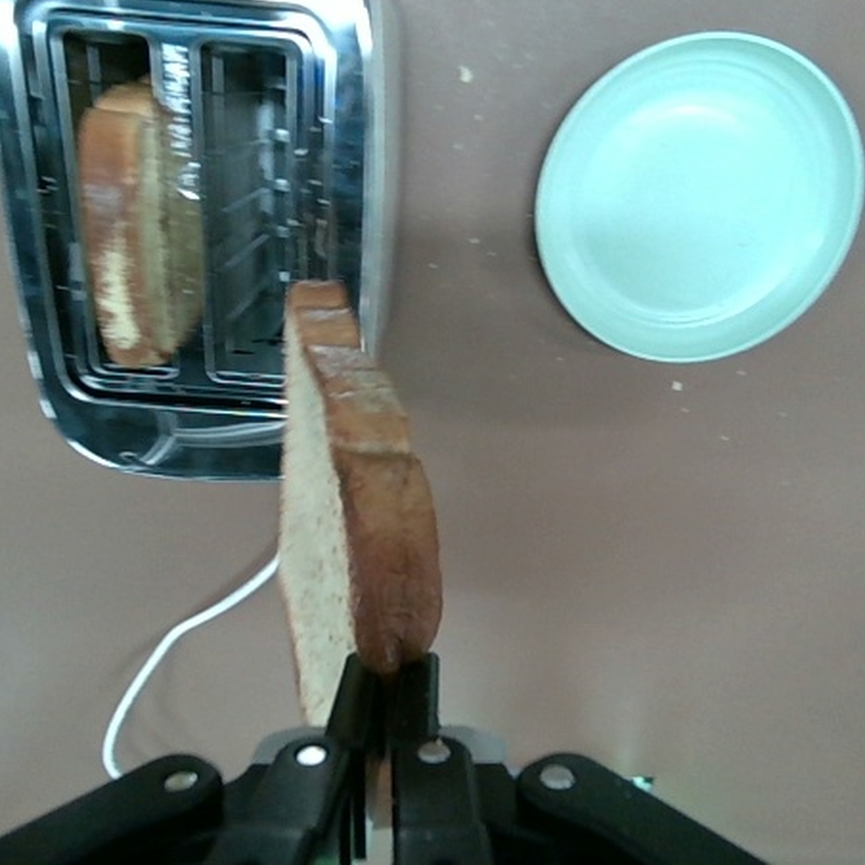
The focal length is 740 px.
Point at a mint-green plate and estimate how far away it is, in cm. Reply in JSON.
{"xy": [701, 194], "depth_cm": 46.7}
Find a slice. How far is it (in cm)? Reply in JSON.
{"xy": [360, 538], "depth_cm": 14.5}
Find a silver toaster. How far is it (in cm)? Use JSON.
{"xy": [253, 43], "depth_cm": 28.0}
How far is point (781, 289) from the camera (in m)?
0.483
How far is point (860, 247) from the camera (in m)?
0.487
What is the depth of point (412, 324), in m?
0.509
